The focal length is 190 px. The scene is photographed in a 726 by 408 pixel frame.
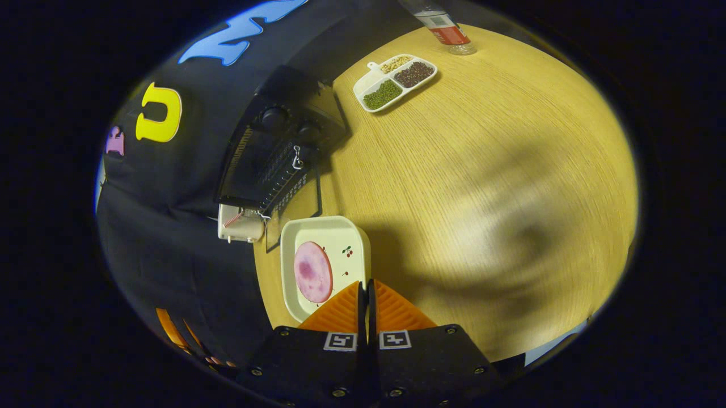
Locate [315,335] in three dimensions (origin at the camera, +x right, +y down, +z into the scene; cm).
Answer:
(-2.2, 6.6, 6.0)

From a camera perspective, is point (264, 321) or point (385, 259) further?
point (264, 321)

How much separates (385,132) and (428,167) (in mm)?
101

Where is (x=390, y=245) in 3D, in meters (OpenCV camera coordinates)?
(0.031, 0.052, 0.215)

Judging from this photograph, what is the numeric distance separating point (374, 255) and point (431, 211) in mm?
99

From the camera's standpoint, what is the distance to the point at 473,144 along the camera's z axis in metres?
0.160

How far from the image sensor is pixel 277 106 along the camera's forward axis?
19.4cm

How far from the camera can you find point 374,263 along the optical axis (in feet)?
0.742

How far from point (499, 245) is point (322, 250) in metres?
0.184

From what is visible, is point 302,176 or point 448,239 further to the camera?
point 302,176

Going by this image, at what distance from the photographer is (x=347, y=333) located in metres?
0.065

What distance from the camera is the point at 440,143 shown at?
0.617ft

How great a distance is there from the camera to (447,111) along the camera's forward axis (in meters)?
0.182

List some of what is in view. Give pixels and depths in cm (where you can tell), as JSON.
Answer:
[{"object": "oven", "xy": [278, 141]}, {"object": "plastic bottle", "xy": [446, 29]}, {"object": "white square plate", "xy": [341, 241], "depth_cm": 17.8}]

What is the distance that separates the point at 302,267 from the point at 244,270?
1017 mm

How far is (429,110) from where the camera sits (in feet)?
0.658

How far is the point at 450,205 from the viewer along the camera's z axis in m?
0.173

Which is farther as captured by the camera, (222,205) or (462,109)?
(222,205)
